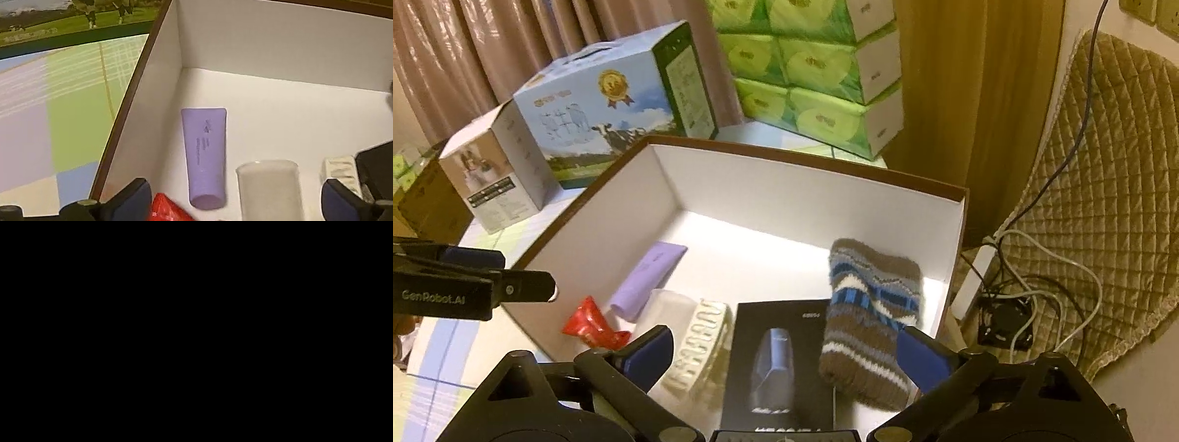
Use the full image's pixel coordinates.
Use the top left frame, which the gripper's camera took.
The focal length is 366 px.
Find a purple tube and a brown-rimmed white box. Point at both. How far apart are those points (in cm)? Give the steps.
Purple tube: pixel (205, 155), depth ~ 32.2 cm
Brown-rimmed white box: pixel (169, 20), depth ~ 32.3 cm
Difference in the image plane ~ 12.5 cm
Depth difference = 32.3 - 32.2 = 0.1 cm
Straight-line distance = sqrt(difference in the image plane**2 + depth difference**2) = sqrt(12.5**2 + 0.1**2) = 12.5 cm
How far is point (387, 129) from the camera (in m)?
0.373
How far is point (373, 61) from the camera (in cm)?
36.7
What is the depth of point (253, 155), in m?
0.349
